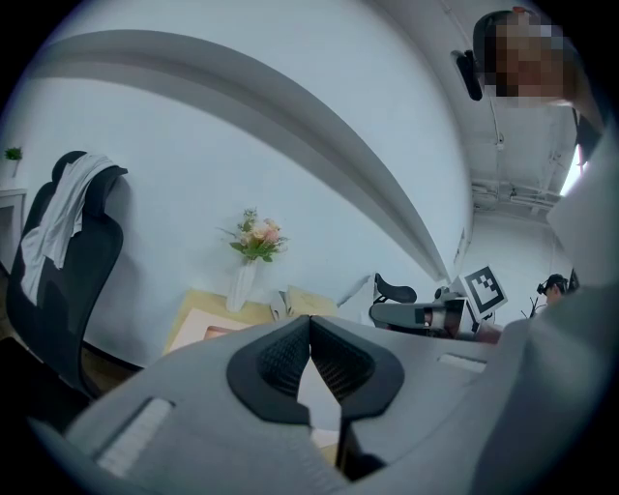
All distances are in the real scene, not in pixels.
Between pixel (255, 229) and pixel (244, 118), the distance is 41.8 cm.
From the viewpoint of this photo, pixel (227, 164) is 42.3 cm away.
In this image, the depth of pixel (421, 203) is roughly 73.9 cm.
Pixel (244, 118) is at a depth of 39.6 cm.
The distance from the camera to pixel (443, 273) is 176.3 cm.
